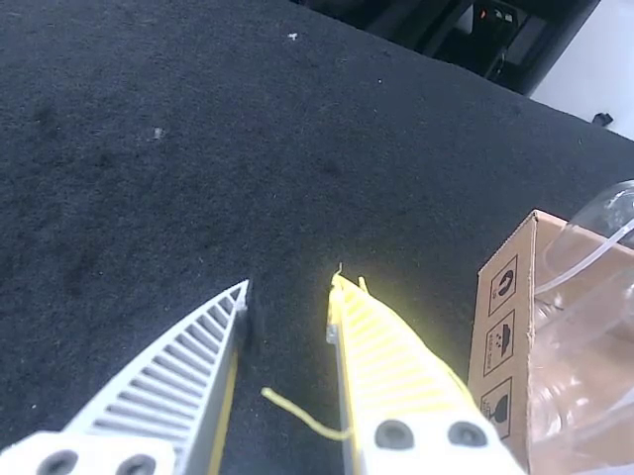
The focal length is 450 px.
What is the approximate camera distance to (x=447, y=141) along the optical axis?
1.058 feet

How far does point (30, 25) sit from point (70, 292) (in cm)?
21.5

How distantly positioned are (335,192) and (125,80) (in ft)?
0.494

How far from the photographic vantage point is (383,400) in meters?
0.084

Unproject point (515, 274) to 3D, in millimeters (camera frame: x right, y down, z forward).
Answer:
(95, 20, 205)

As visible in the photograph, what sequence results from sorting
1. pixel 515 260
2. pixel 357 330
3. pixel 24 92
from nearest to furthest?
1. pixel 357 330
2. pixel 515 260
3. pixel 24 92

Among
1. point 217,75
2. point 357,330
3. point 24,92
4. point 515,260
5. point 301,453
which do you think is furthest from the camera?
point 217,75

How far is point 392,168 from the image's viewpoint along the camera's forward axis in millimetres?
290

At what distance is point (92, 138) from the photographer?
24.8cm

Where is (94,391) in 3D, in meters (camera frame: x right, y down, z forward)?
(-0.079, 0.060, 0.170)

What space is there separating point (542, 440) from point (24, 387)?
211 millimetres

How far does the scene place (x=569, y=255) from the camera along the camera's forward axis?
0.615ft

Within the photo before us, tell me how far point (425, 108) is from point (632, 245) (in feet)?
0.613

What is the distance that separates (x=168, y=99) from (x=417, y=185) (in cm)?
16.5

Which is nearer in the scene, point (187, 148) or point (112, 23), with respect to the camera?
point (187, 148)

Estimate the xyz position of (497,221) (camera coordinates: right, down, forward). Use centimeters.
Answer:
(11.9, -0.6, 28.0)

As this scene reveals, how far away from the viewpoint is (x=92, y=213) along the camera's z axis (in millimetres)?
218

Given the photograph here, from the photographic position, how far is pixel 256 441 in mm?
171

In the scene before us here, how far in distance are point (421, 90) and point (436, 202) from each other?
0.124 meters

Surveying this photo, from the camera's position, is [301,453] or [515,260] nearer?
[301,453]

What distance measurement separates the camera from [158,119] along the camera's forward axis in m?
0.269

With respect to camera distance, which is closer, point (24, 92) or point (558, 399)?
point (558, 399)

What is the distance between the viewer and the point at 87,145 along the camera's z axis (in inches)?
9.62
